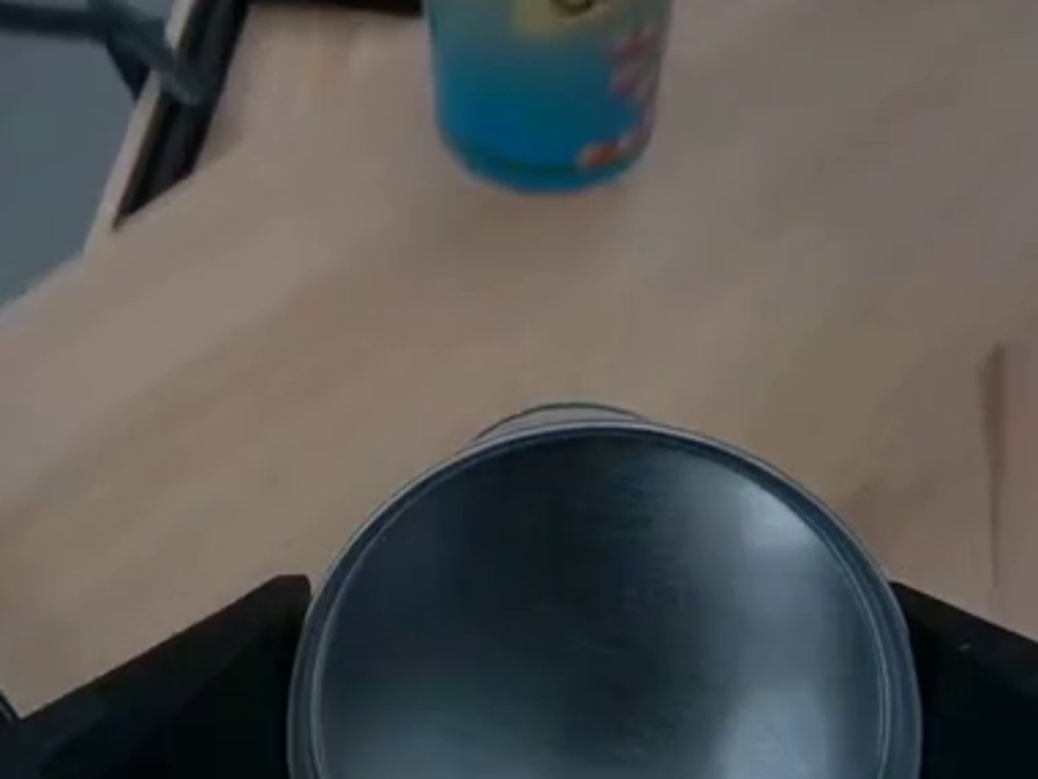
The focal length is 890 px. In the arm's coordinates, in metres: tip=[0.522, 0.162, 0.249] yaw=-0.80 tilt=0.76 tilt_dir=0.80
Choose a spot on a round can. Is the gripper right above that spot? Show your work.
Round can: pixel (608, 701)
Where the gripper would land: (608, 632)
Gap right in the image ~ -0.001 m
Gap up in the image ~ -0.011 m
Image right, in the arm's axes = (cos(yaw), sin(yaw)) = (cos(-0.80), sin(-0.80)) = (0.697, -0.717)
Image up, in the arm's axes = (-sin(yaw), cos(yaw)) = (0.717, 0.697)
Move = gap right * image right + gap up * image up = -0.001 * (0.697, -0.717) + (-0.011) * (0.717, 0.697) = (-0.009, -0.007) m
Goal = tip + move = (0.522, 0.162) + (-0.009, -0.007) = (0.513, 0.155) m
Length of the move = sqrt((-0.009)**2 + (-0.007)**2) = 0.011 m
Lined up (within 0.02 m)? 0.011 < 0.02, so yes
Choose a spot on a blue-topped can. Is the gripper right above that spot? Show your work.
Blue-topped can: pixel (548, 42)
Where the gripper would land: (608, 632)
Gap right in the image ~ -0.006 m
Gap up in the image ~ 0.152 m
Image right, in the arm's axes = (cos(yaw), sin(yaw)) = (cos(-0.80), sin(-0.80)) = (0.697, -0.717)
Image up, in the arm's axes = (-sin(yaw), cos(yaw)) = (0.717, 0.697)
Move = gap right * image right + gap up * image up = -0.006 * (0.697, -0.717) + 0.152 * (0.717, 0.697) = (0.105, 0.110) m
Goal = tip + move = (0.522, 0.162) + (0.105, 0.110) = (0.627, 0.272) m
Length of the move = sqrt(0.105**2 + 0.110**2) = 0.152 m
Lined up (within 0.02 m)? 0.152 >= 0.02, so no
